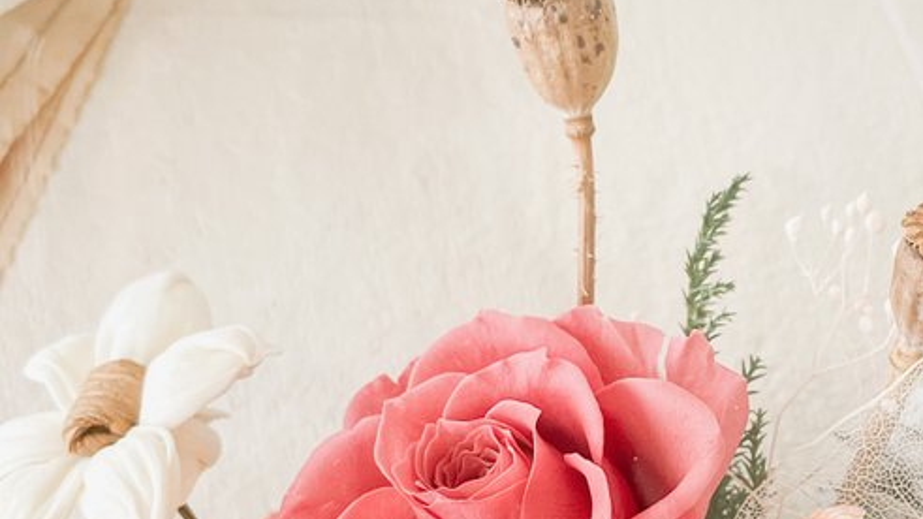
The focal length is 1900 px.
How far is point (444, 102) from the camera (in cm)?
37.3
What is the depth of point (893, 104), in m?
0.358
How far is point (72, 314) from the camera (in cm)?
36.0
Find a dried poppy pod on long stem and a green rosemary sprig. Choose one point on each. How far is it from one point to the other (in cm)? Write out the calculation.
Dried poppy pod on long stem: at (566, 62), depth: about 26.7 cm
Green rosemary sprig: at (711, 266), depth: about 27.8 cm
Difference in the image plane: about 3.5 cm
Depth difference = 27.8 - 26.7 = 1.1 cm
Distance = sqrt(difference in the image plane^2 + depth difference^2) = sqrt(3.5^2 + 1.1^2) = 3.7 cm
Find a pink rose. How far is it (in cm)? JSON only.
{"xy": [510, 497], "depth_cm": 23.7}
